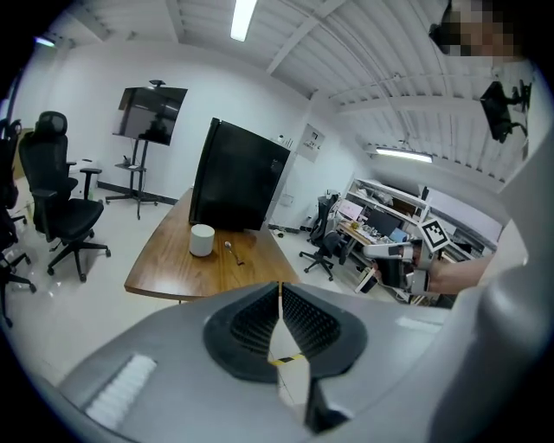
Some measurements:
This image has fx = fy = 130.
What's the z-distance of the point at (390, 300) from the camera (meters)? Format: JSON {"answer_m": 1.740}
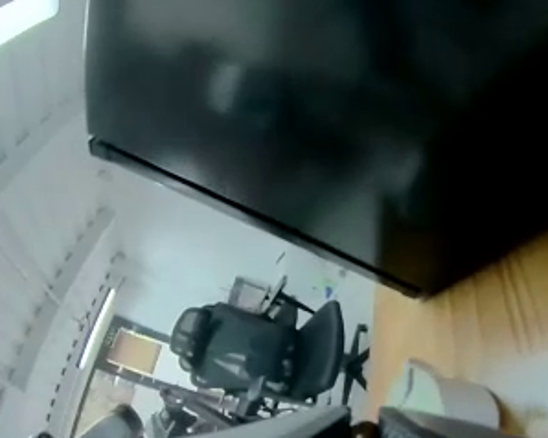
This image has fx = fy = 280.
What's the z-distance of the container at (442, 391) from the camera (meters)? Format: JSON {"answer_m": 0.169}
